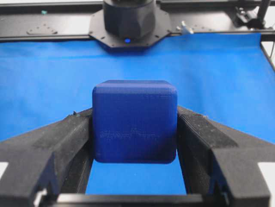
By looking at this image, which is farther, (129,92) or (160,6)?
(160,6)

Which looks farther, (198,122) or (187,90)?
(187,90)

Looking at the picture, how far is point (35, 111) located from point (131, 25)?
0.908ft

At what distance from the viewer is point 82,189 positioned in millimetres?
134

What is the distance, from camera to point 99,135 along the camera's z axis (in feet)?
0.46

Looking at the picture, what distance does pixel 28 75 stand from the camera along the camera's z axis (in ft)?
1.90

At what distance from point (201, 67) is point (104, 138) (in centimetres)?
48.9

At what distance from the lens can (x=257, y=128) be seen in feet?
1.58

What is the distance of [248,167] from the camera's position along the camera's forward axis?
87 mm

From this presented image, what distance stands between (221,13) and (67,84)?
1.528 feet

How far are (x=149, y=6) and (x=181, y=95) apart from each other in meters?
0.21

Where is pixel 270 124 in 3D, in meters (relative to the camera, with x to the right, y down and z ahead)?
(0.246, 0.040, 0.487)

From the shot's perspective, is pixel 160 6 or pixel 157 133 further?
pixel 160 6

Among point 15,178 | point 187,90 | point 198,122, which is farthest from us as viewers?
point 187,90

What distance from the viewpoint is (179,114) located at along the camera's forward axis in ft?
0.47

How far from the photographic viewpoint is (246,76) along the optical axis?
57.0 centimetres

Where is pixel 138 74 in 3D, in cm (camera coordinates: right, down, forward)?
(1.2, -5.9, 57.9)

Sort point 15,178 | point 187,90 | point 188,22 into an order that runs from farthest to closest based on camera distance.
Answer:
point 188,22, point 187,90, point 15,178

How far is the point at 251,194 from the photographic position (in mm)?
84

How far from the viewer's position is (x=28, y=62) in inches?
23.95

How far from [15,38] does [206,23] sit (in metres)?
0.48

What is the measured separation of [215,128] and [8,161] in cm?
8.0

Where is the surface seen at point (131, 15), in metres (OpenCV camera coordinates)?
(-0.003, -0.186, 0.591)
